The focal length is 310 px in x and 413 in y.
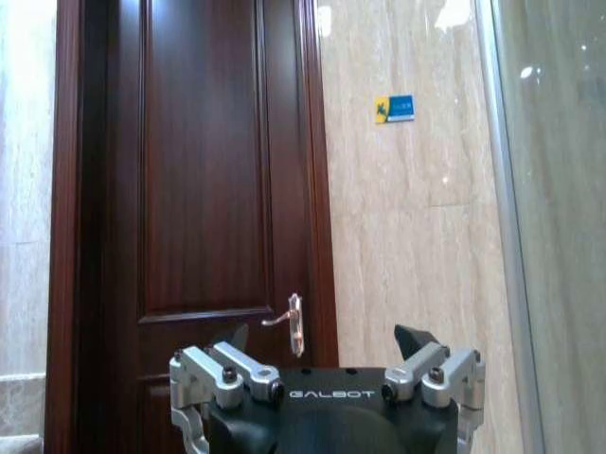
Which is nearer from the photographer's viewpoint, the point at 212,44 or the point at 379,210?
the point at 379,210

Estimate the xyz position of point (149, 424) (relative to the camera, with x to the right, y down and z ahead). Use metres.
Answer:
(-0.495, 0.452, 0.944)

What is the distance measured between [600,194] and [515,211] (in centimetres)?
27.8

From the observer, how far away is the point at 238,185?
1.024m

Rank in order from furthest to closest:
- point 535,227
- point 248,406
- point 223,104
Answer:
point 223,104
point 535,227
point 248,406

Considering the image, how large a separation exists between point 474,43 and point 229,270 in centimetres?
96.6

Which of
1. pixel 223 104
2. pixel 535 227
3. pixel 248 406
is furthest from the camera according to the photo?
pixel 223 104

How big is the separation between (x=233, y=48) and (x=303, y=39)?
27.8 centimetres

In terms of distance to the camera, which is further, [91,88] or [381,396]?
[91,88]

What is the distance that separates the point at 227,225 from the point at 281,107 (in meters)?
0.358

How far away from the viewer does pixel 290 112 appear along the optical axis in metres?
1.047

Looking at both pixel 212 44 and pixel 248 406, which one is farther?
pixel 212 44

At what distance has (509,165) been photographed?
2.900 feet

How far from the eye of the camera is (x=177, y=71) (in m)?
1.067

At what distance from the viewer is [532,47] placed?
93.1cm

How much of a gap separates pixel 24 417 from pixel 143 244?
0.478 m

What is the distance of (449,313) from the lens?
87.4cm

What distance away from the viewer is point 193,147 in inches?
40.95

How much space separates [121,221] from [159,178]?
0.166 m

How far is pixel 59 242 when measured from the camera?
88.5 centimetres

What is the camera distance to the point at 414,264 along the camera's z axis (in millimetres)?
891

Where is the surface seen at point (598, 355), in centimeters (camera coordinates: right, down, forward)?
(80.5, 25.3, 82.5)

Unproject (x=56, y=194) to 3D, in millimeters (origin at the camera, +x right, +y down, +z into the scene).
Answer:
(-745, -86, 892)
